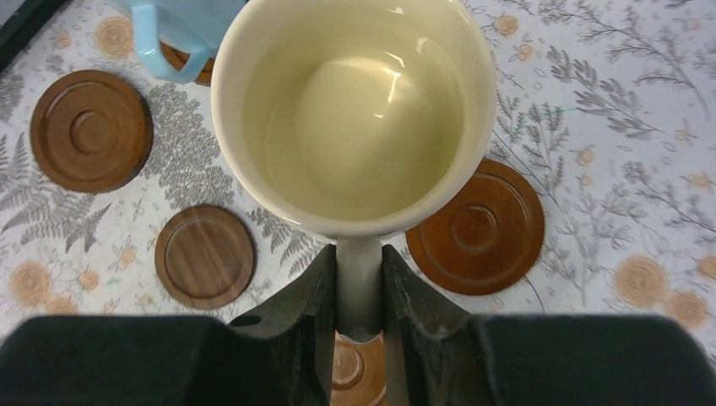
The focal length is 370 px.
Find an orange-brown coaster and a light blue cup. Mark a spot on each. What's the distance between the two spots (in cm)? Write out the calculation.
Orange-brown coaster: at (475, 244), depth ≈ 29.4 cm
Light blue cup: at (190, 23), depth ≈ 24.3 cm
Difference across the image ≈ 25.7 cm
Depth difference = 29.4 - 24.3 = 5.1 cm
Straight-line distance = √(difference across the image² + depth difference²) = √(25.7² + 5.1²) = 26.2 cm
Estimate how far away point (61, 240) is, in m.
0.330
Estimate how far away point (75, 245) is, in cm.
32.9
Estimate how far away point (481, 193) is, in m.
0.292
